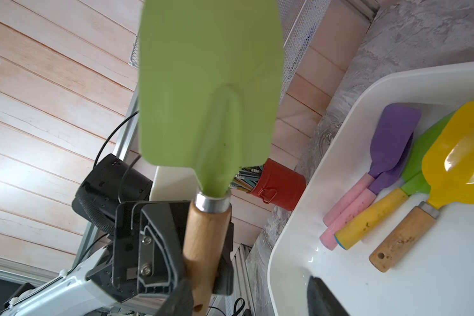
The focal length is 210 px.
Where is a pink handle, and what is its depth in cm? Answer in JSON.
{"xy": [365, 181], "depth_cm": 31.6}
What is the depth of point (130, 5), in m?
0.491
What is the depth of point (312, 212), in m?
0.361
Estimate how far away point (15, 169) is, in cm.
54.0
